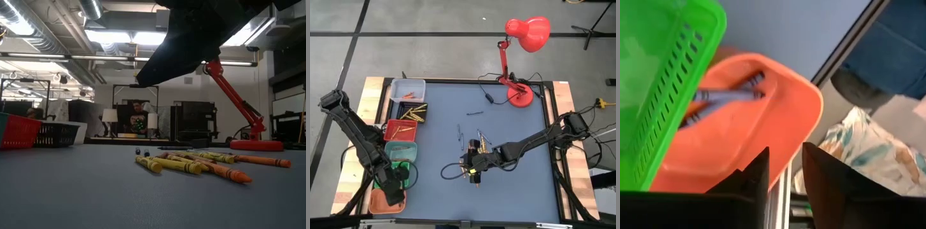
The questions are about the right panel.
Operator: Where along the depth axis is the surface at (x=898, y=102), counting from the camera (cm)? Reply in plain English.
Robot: Looking through the camera, the surface at (x=898, y=102) is about 172.1 cm away.
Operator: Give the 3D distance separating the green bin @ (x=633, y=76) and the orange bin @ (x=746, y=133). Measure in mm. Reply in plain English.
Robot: The orange bin @ (x=746, y=133) lies at a distance from the green bin @ (x=633, y=76) of about 115 mm.
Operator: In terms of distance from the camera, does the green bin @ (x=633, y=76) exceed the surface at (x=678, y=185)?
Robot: no
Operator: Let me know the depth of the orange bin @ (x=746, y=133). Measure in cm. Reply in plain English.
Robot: From where the picture was taken, the orange bin @ (x=746, y=133) is about 21.8 cm away.
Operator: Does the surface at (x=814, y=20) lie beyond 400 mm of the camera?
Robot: no
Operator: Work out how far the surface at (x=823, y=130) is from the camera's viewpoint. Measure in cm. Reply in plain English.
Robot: The surface at (x=823, y=130) lies at roughly 176.0 cm from the camera.
